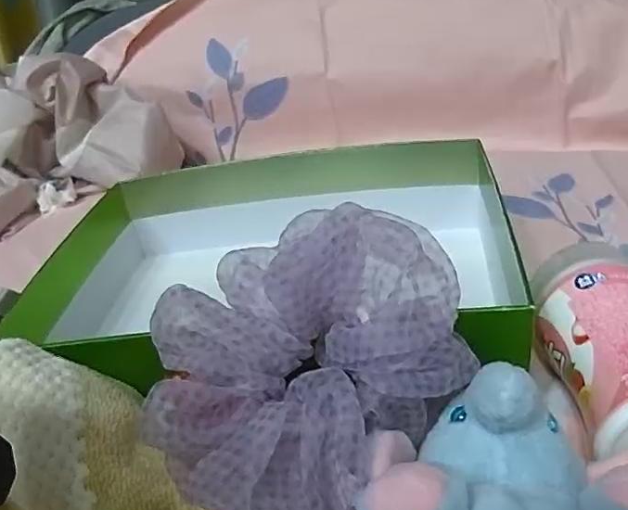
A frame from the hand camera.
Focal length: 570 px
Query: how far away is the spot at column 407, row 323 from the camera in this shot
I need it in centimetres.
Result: Roughly 18.4 cm from the viewpoint.
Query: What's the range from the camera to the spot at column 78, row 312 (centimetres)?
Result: 35.1 cm from the camera.
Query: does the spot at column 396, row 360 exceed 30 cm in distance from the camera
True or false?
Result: false
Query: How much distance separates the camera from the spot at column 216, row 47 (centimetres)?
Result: It's 61.2 cm away.
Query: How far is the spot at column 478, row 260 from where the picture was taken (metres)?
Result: Roughly 0.366 m.
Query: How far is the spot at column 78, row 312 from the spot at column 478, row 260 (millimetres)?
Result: Approximately 262 mm.
